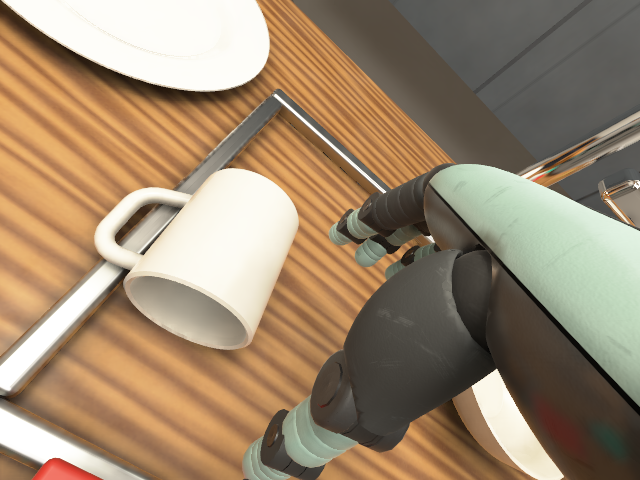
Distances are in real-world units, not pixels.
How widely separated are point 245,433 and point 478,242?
221 mm

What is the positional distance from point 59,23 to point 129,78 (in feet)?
0.179

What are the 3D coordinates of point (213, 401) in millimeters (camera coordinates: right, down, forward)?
(-70, 106, 234)

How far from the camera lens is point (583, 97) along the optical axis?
0.679 meters

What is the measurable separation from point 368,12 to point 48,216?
104.1 cm

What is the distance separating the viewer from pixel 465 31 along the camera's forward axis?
671 millimetres

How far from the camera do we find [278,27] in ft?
1.499

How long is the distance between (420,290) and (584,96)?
82.1 centimetres

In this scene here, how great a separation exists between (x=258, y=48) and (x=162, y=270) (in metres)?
0.305

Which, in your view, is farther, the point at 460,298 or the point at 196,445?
the point at 196,445

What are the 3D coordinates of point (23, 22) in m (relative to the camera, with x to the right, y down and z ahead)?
(-0.223, -0.163, 0.267)

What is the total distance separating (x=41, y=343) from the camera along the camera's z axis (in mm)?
183

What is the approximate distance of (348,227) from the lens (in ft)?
0.596

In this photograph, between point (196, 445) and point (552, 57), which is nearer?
point (196, 445)

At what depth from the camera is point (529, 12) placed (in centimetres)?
62.0

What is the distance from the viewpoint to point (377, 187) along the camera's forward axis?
1.341 ft

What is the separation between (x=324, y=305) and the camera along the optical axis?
31.6cm

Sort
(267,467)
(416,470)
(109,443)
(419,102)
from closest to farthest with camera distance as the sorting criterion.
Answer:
1. (267,467)
2. (109,443)
3. (416,470)
4. (419,102)

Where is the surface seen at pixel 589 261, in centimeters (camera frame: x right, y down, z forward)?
(4.2, 0.3, 5.6)

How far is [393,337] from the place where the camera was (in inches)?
3.07

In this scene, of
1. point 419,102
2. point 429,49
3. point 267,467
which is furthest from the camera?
point 419,102

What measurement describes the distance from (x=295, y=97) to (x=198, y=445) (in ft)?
1.171

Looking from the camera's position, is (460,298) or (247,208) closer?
(460,298)
